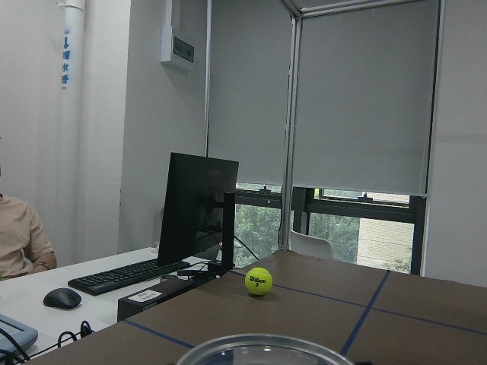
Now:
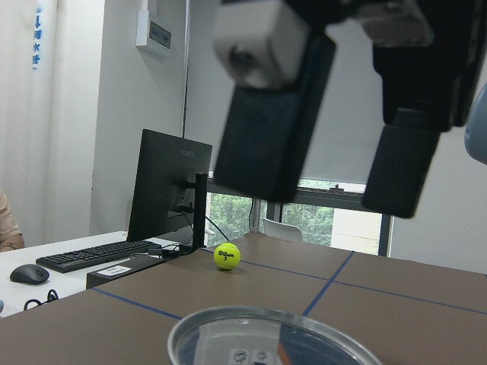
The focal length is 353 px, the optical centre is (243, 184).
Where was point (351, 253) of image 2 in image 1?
[386, 273]
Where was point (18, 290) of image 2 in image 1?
[52, 316]
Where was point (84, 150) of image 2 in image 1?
[111, 167]
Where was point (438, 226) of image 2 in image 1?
[476, 238]
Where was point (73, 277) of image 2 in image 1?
[104, 301]
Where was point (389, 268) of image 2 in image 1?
[428, 291]
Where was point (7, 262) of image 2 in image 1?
[40, 285]
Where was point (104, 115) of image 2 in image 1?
[131, 132]
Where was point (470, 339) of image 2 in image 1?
out of view
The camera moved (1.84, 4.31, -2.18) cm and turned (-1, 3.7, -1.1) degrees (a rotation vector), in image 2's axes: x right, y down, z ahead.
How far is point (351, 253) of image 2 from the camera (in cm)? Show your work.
Same point in image 1: (386, 273)
Lens distortion: small
With the camera's turn undone = (386, 273) rotated by (1, -3.7, 1.1) degrees = (358, 267)
Shift in y = 267 - 253 = 14 px
Pixels from centre = 267 - 184 = 83 px
Depth = (focal length · move down - pixels from centre · move ahead) / shift = (353 · 4.31 - 83 · (-2.18)) / 14 = (1521.43 - (-180.94)) / 14 = 1702.37 / 14 = 121.6 cm
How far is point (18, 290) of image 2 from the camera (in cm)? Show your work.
Same point in image 1: (52, 316)
Lens distortion: small
With the camera's turn undone = (52, 316) rotated by (1, -3.7, 1.1) degrees = (20, 310)
Shift in y = 310 - 290 = 20 px
Pixels from centre = 310 - 184 = 126 px
Depth = (focal length · move down - pixels from centre · move ahead) / shift = (353 · 4.31 - 126 · (-2.18)) / 20 = (1521.43 - (-274.68)) / 20 = 1796.11 / 20 = 89.8 cm
